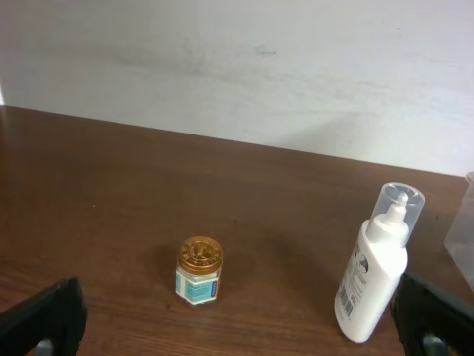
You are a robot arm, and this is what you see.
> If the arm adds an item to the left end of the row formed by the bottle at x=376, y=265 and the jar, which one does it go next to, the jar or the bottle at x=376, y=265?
The jar.
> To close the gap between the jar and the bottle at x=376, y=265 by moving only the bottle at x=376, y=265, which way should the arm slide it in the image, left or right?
Left.
